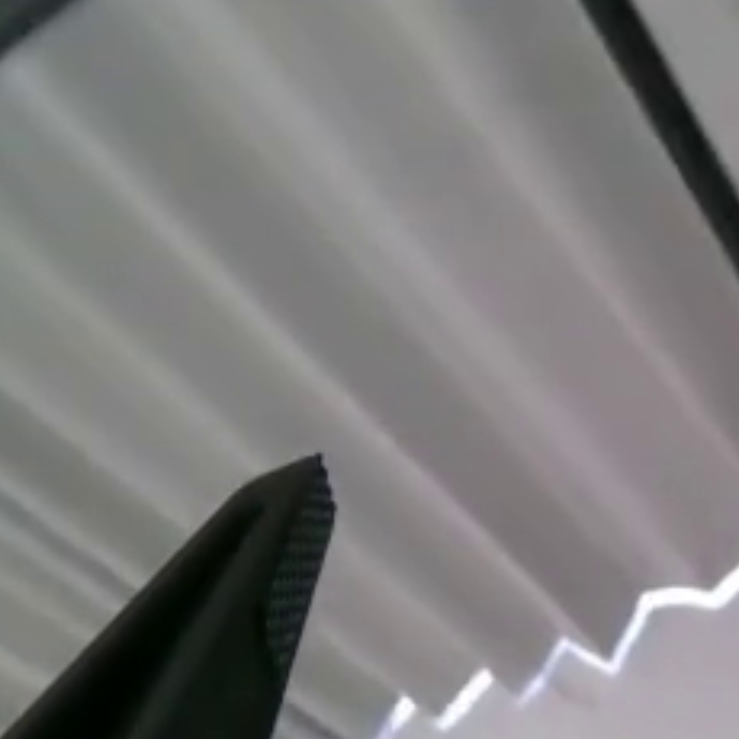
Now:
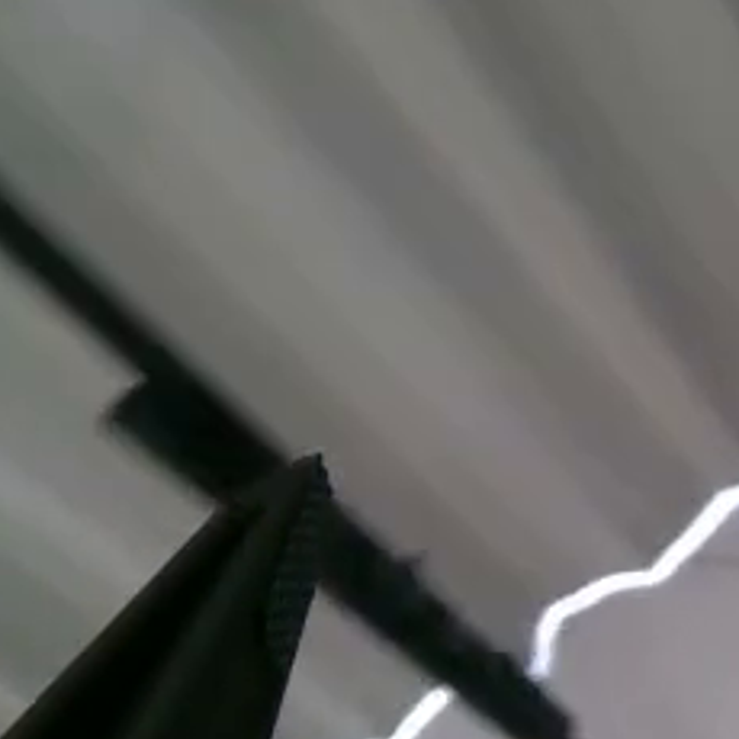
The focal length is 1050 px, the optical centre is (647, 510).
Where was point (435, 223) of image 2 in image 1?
out of view
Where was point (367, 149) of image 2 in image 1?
out of view
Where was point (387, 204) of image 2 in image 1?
out of view
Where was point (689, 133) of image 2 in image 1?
out of view
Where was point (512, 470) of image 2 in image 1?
out of view
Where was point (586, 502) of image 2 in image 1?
out of view
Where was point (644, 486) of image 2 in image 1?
out of view
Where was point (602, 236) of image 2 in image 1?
out of view
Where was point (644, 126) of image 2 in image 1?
out of view
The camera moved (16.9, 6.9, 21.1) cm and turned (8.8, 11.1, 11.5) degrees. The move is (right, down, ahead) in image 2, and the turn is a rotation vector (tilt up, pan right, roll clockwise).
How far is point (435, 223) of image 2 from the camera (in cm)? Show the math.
In image 1: out of view, so can't triangulate
Depth ≈ 100.9 cm
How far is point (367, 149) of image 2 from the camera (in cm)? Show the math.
In image 1: out of view, so can't triangulate
Depth ≈ 95.5 cm
